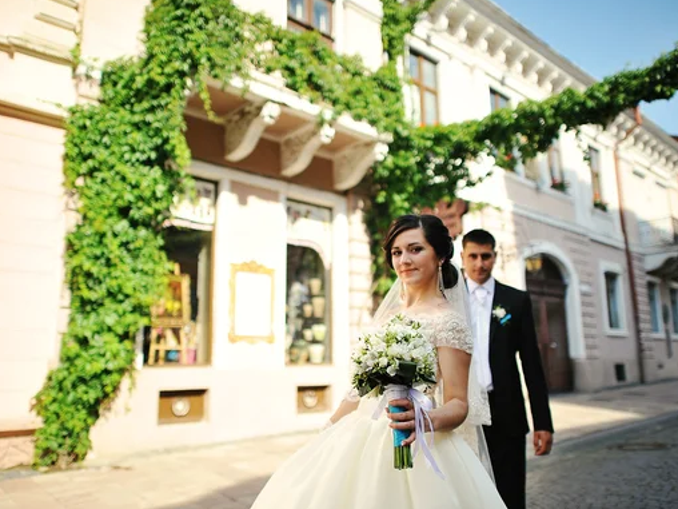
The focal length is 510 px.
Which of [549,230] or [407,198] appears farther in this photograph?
[549,230]

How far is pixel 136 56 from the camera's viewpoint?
7023 mm

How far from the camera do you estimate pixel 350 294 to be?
30.3 ft

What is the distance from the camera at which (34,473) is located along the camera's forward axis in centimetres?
537

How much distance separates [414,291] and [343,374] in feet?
22.4

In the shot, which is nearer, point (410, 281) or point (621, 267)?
point (410, 281)

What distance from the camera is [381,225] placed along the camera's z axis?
374 inches

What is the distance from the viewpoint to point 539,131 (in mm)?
8888

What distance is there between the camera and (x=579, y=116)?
8.63 m

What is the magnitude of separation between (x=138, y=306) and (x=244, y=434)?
8.27ft

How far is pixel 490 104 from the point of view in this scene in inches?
518

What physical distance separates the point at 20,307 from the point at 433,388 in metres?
5.44

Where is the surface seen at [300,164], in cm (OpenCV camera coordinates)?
(-62, -146, 840)

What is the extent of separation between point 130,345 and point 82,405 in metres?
0.84

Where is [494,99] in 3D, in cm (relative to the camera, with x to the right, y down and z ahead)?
(404, -402, 1343)

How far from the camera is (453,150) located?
30.9ft

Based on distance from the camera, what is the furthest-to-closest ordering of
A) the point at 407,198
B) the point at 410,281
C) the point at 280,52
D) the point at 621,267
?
1. the point at 621,267
2. the point at 407,198
3. the point at 280,52
4. the point at 410,281

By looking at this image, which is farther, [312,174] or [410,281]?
[312,174]

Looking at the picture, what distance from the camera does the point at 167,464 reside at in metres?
5.84

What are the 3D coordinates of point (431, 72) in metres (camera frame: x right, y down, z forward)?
(2.13, -4.17, 11.84)

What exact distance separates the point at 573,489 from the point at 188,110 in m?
6.78

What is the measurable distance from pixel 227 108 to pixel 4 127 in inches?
116

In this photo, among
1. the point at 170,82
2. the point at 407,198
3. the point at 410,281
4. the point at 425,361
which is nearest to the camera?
the point at 425,361
